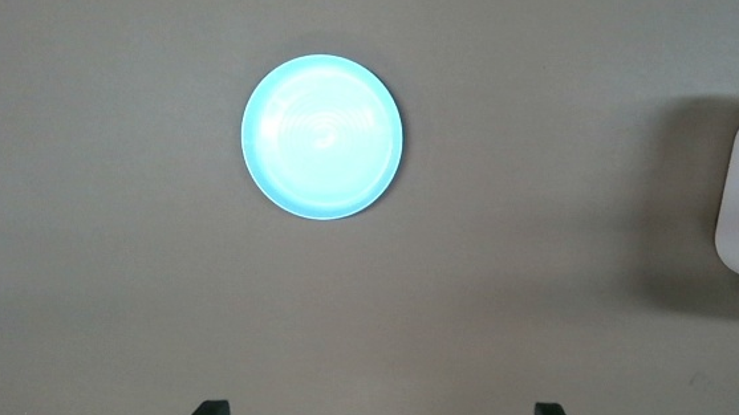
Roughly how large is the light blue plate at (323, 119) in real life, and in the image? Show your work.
Physical span ≈ 18.6 cm
Edge pixels: (321, 55), (321, 219)
Span in the image = 219 − 55 = 164 px
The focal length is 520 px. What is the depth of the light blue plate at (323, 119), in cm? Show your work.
Depth = focal length × physical span ÷ span in the image = 520 × 18.6 ÷ 164 = 59.0 cm
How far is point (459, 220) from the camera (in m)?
0.614
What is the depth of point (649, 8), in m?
0.571
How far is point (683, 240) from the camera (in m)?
0.610
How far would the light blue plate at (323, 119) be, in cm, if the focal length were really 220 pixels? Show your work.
Depth = focal length × physical span ÷ span in the image = 220 × 18.6 ÷ 164 = 25.0 cm
